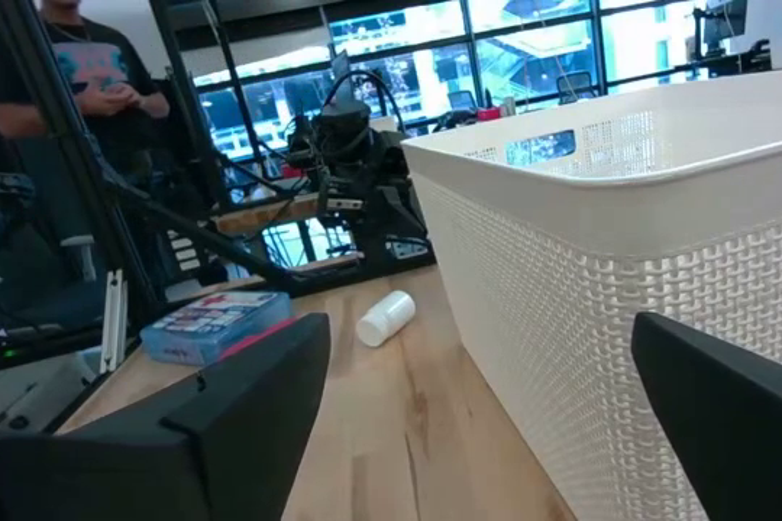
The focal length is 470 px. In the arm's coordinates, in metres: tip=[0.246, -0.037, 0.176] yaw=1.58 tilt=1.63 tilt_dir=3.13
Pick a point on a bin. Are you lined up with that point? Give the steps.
Bin: pixel (713, 246)
Where the gripper would land if lowered straight down: below the image
Error right in the image: about 0.069 m
Error up in the image: about 0.037 m
Image right, in the arm's axes = (cos(yaw), sin(yaw)) = (cos(1.58), sin(1.58)) = (-0.009, 1.000)
Image up, in the arm's axes = (-sin(yaw), cos(yaw)) = (-1.000, -0.009)
Move = error right * image right + error up * image up = 0.069 * (-0.009, 1.000) + 0.037 * (-1.000, -0.009) = (-0.038, 0.069) m
New position = tip + move = (0.246, -0.037) + (-0.038, 0.069) = (0.208, 0.032) m
Distance to move = sqrt((-0.038)^2 + 0.069^2) = 0.079 m
Lined up (within 0.02 m)? 0.079 >= 0.02, so no
